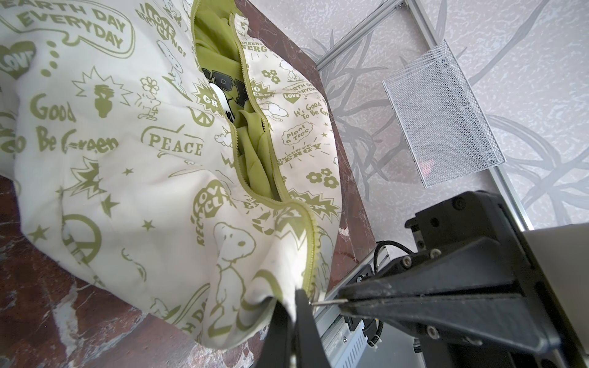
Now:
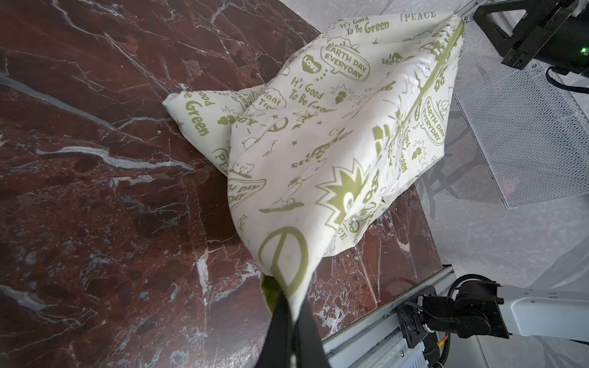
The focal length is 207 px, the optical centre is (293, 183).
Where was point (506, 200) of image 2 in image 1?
[424, 180]
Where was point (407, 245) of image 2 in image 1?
[346, 229]
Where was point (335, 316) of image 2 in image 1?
hidden
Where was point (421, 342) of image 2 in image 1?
[360, 321]
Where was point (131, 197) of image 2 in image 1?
out of view
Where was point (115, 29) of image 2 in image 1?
out of view
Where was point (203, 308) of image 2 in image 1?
out of view
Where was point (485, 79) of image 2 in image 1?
[407, 70]
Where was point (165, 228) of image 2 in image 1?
out of view
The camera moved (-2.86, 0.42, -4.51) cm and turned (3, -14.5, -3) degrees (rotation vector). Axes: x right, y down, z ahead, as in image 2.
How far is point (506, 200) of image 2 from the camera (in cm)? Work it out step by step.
Same point in image 1: (424, 180)
Lens distortion: small
Corrected for the turn = (424, 180) rotated by (-3, 14.5, 3) degrees = (514, 202)
Parallax in x = 514 - 506 = 8 px, too small to triangulate
Depth ≈ 51.8 cm
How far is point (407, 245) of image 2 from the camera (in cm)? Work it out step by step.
Same point in image 1: (346, 229)
Lens distortion: small
Corrected for the turn = (346, 229) rotated by (-3, 14.5, 3) degrees = (405, 251)
Parallax in y = 251 - 245 = 6 px, too small to triangulate
Depth ≈ 54.8 cm
